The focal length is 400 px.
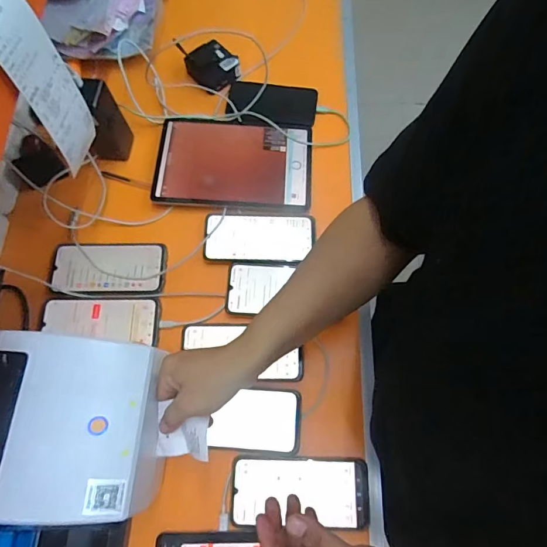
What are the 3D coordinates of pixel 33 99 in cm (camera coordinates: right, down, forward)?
(-25.0, -18.2, 41.9)

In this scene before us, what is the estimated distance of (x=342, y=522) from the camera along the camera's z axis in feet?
1.630

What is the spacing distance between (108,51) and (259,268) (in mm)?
512

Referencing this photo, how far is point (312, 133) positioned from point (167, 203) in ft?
0.894

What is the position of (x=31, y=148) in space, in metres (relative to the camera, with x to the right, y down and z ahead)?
(-0.404, -0.209, 0.671)

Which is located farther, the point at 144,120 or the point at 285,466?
the point at 144,120

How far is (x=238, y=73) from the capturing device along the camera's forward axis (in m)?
0.739

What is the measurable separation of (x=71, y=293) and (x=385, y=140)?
6.713 ft

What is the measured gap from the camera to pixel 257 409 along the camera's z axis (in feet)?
1.767

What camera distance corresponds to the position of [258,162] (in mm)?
659

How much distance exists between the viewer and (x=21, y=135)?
2.164 ft

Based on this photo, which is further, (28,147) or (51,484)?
(28,147)

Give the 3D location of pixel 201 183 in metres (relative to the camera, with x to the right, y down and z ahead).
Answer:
(-0.116, -0.145, 0.643)

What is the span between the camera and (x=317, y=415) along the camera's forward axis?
1.782 feet

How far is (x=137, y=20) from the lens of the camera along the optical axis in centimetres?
76.3

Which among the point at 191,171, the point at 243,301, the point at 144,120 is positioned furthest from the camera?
the point at 144,120

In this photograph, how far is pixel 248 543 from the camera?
49.2 centimetres

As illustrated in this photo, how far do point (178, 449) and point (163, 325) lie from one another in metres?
0.190

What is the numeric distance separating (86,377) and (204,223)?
307 millimetres

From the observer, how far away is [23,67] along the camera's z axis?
40.2 cm

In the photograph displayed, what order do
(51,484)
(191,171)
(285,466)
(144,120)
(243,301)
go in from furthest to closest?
(144,120) > (191,171) > (243,301) > (285,466) > (51,484)

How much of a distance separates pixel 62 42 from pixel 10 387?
0.618m

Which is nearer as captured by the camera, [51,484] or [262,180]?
[51,484]
